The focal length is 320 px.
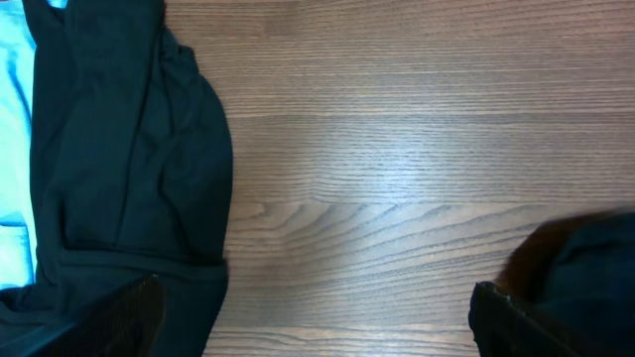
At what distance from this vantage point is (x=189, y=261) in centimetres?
30.5

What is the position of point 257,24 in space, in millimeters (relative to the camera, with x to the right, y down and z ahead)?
(-63, -160, 332)

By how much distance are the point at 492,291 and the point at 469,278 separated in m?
0.265

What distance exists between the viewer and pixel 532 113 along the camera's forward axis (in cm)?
32.6

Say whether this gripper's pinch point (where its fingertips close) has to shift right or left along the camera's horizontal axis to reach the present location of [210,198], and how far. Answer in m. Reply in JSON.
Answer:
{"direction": "left", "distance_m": 0.105}

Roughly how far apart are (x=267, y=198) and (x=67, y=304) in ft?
0.668

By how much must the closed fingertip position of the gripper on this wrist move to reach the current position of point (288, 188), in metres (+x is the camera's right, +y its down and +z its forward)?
(-0.030, -0.024, 0.230)

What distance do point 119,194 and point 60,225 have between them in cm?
6.6

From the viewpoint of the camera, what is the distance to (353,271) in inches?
12.64

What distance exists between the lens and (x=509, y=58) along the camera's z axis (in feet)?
1.077

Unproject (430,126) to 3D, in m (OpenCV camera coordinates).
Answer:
(0.113, -0.053, 0.326)

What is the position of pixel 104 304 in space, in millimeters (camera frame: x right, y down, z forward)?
(-49, 29, 73)

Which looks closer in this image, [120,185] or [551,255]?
[120,185]

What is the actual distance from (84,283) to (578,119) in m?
0.503

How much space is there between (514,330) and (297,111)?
28.2 centimetres

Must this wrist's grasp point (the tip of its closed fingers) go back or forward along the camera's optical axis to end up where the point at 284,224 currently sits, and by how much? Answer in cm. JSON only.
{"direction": "forward", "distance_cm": 22.8}

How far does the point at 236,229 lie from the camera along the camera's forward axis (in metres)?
0.324

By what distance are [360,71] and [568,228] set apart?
262 millimetres

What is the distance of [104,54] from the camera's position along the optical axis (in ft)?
0.989

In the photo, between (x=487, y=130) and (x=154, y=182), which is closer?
(x=154, y=182)

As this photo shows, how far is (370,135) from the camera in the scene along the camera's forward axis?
1.071 ft

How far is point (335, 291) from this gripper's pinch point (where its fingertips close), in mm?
239

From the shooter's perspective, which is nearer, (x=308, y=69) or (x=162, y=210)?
(x=162, y=210)

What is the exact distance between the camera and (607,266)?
0.297 m

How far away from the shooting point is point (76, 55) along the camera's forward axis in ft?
0.996
